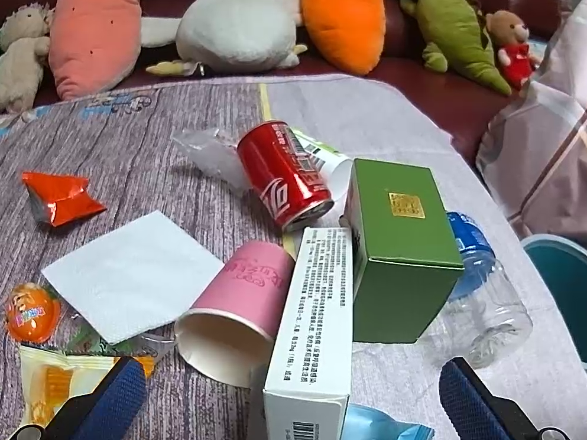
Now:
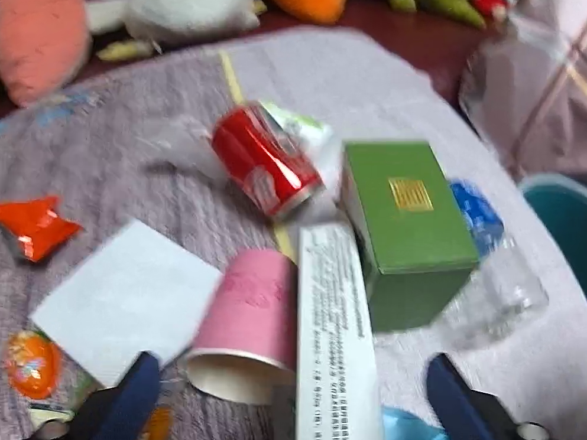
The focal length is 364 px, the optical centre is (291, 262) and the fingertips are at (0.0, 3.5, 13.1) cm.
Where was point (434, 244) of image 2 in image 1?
[422, 247]
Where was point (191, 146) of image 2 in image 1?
[219, 153]
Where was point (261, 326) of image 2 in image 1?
[253, 300]
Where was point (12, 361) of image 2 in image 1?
[14, 306]
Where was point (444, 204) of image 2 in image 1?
[436, 217]
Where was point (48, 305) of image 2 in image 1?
[59, 263]
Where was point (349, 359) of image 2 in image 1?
[328, 320]
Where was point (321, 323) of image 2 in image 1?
[308, 292]
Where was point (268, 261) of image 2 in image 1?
[271, 253]
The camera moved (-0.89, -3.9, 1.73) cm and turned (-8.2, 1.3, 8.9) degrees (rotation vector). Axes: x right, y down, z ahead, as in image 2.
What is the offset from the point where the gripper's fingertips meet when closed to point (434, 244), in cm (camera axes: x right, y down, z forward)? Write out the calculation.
In image 1: (422, 247)
Lens distortion: small
Without the rotation = (422, 247) rotated by (8.2, -1.3, -8.9) degrees = (407, 175)
Shift in y = 175 - 244 = -69 px
Pixels from centre = 175 - 262 = -87 px
Depth = (focal length × move down - pixels from centre × move ahead) / shift = (364 × (-3.9) - (-87) × 1.73) / (-69) = (-1419.6 - (-150.51)) / (-69) = -1269.09 / (-69) = 18.4 cm
Right of the camera ≈ 7.7 cm
Down from the camera ≈ -0.9 cm
Offset = (right, down, depth) - fingertips = (7.7, -0.9, 18.4) - (0.0, 3.5, 13.1) = (7.7, -4.4, 5.3) cm
If I closed now, would that point be between the fingertips? no
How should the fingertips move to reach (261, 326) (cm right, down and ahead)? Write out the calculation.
In image 1: (253, 300)
Lens distortion: small
Without the rotation = (253, 300) rotated by (8.2, -1.3, -8.9) degrees = (247, 254)
Shift in y = 254 - 326 = -72 px
Pixels from centre = 254 - 262 = -8 px
Depth = (focal length × move down - pixels from centre × move ahead) / shift = (364 × (-3.9) - (-8) × 1.73) / (-72) = (-1419.6 - (-13.84)) / (-72) = -1405.76 / (-72) = 19.5 cm
Right of the camera = (x - centre x) × depth / focal length = (261 - 291) × 19.5 / 364 = -1.6 cm
Down from the camera = (y - centre y) × depth / focal length = (326 - 262) × 19.5 / 364 = 3.4 cm
Offset = (right, down, depth) - fingertips = (-1.6, 3.4, 19.5) - (0.0, 3.5, 13.1) = (-1.6, -0.1, 6.4) cm
If I closed now, would that point be between the fingertips? no
